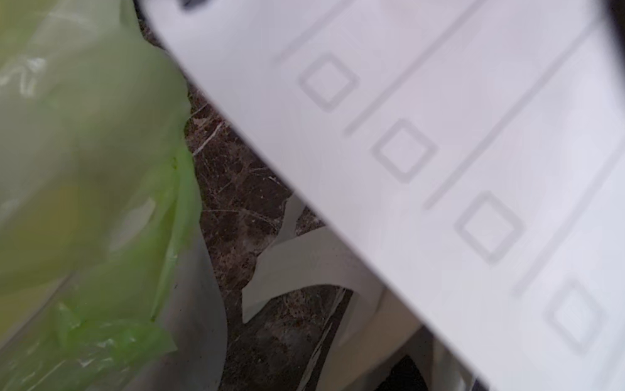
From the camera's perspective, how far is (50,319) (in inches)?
5.23

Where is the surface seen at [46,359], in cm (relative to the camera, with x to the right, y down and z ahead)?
(-7.7, 4.5, 13.5)

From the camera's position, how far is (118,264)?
0.485 ft

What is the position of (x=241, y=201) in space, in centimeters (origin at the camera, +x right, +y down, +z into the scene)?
(-6.9, 0.7, 45.1)

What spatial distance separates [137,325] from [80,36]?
84 millimetres

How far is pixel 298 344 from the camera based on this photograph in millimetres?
364

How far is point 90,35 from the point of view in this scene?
117mm

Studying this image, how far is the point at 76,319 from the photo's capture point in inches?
5.40

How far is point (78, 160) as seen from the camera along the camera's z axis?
0.114 meters

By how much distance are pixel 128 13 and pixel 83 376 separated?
0.346 ft

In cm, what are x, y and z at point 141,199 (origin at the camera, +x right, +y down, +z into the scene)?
(-5.7, 0.2, 15.5)

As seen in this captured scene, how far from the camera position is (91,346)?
142 millimetres

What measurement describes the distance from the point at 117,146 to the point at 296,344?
272 mm

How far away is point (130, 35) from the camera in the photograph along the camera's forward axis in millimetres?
132

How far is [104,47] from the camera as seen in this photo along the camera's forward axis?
4.75 inches

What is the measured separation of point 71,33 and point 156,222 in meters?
0.070

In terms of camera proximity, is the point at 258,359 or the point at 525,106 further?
the point at 258,359

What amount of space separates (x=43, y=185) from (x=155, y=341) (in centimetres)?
7.2
